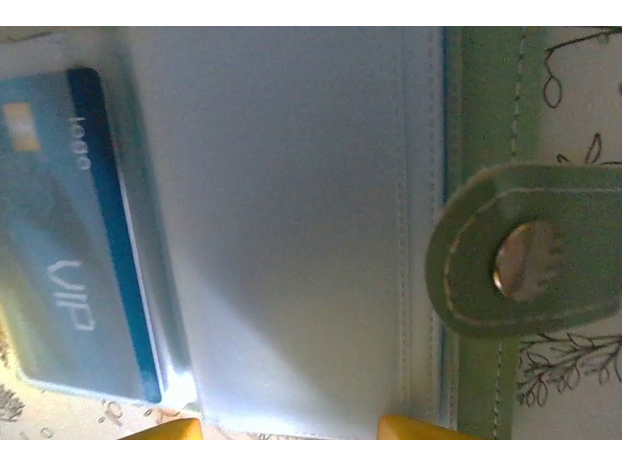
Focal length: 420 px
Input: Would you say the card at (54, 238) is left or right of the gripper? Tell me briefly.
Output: Confirmed: left.
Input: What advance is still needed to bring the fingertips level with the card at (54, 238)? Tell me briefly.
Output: 3.2 cm ahead.
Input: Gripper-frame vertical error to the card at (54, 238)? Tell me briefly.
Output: Just 3.7 cm up.
